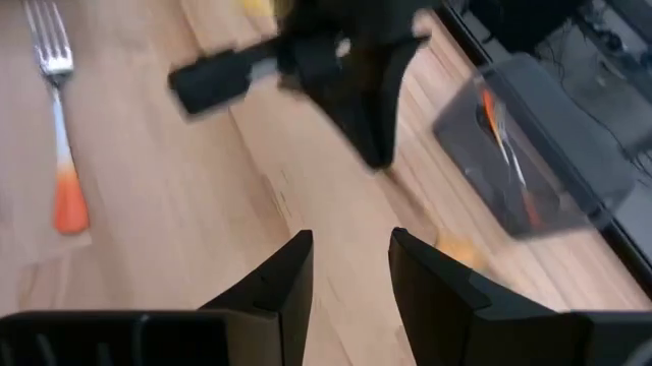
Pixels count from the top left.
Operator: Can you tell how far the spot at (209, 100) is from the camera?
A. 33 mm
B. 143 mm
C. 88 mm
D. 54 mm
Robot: B. 143 mm
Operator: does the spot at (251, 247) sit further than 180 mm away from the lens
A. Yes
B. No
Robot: A. Yes
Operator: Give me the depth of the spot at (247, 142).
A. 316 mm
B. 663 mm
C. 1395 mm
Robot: A. 316 mm
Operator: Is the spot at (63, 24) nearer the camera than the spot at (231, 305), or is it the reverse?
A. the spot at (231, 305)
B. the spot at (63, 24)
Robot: A. the spot at (231, 305)
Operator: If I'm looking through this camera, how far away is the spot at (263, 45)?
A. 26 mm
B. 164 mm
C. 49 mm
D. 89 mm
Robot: B. 164 mm
